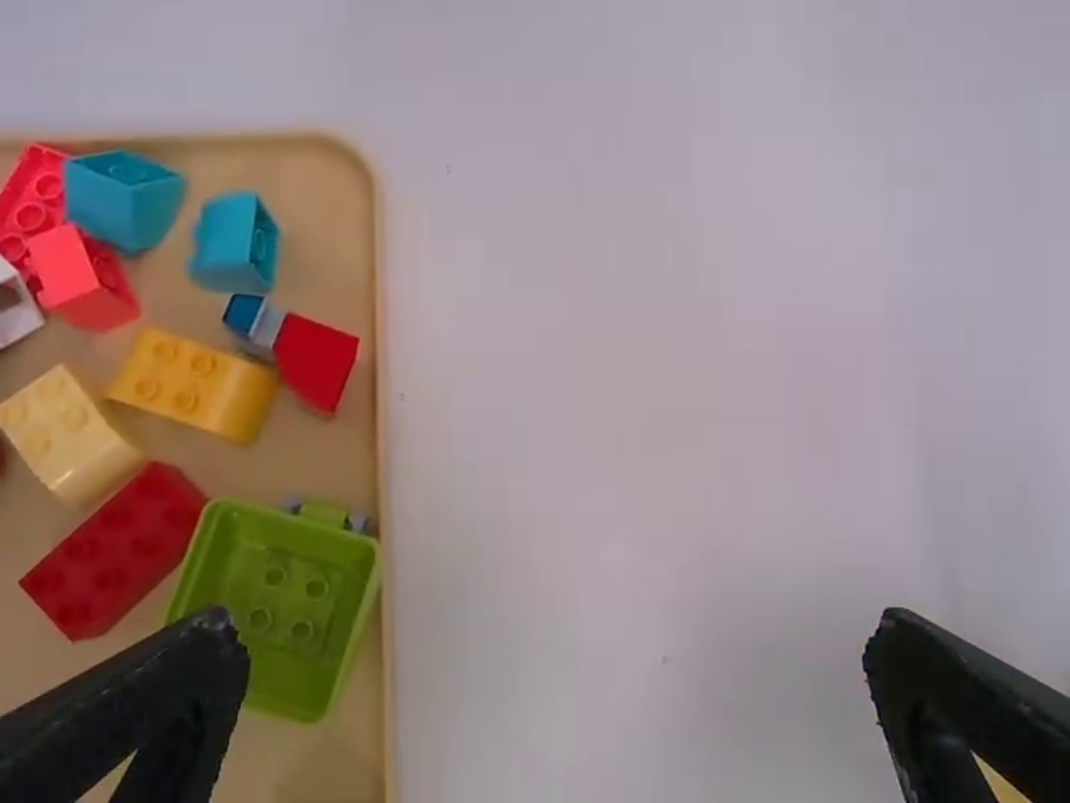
Which has fewer pixel columns between it and the image's left edge: the pale yellow block at pixel column 54, row 422 or the green hollow block at pixel column 295, row 577? -> the pale yellow block
If the photo is rotated 180 degrees, on which side of the green hollow block at pixel column 295, row 577 does the red block at pixel column 131, row 542 appear, left or right? -> right
With columns numbered from the right edge, is the column shift that would bring the pale yellow block at pixel column 54, row 422 to the centre negative or positive? -> negative
Which way must the camera pan, right or left, for the red block at pixel column 131, row 542 to arrive at the middle of the frame? -> left
